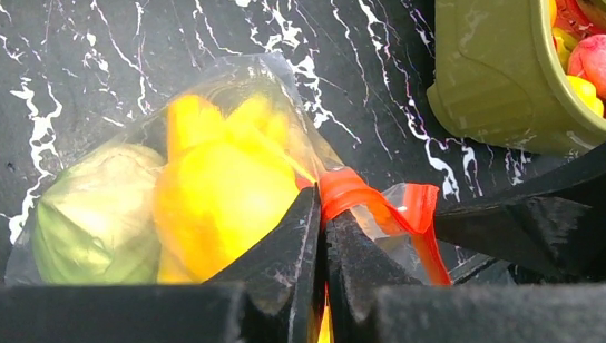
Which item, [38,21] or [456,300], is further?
[38,21]

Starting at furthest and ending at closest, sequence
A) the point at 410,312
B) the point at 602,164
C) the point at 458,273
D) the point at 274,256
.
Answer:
the point at 458,273 > the point at 602,164 > the point at 274,256 > the point at 410,312

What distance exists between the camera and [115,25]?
0.375 meters

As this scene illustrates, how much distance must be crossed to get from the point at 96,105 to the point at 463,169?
36.4cm

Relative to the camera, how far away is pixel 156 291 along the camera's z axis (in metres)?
0.037

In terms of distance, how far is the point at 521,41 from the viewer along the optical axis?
0.371 m

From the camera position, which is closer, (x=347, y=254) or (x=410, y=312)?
(x=410, y=312)

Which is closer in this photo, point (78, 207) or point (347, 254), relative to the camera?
point (347, 254)

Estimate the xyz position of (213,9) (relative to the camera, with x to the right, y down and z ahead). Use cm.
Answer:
(-7.7, -14.0, 41.2)

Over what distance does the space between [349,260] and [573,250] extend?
16.7cm

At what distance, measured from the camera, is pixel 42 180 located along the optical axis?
344 millimetres

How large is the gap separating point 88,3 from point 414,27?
32.0 cm

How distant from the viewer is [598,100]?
0.453 metres

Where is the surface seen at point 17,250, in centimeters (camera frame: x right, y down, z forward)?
(-18.9, 5.1, 33.2)

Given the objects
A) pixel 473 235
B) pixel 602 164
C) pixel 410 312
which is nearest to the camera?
pixel 410 312

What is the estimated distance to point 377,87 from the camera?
1.566 feet

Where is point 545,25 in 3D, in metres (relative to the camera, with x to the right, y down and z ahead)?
(0.183, -0.110, 0.346)

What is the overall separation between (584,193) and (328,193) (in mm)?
117

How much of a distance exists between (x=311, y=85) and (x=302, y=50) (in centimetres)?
3.4

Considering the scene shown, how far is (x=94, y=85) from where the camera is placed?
0.365 m

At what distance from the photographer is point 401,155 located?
0.480 metres

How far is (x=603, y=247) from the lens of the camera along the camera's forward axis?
20.5 centimetres

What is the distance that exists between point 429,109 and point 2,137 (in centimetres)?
38.1
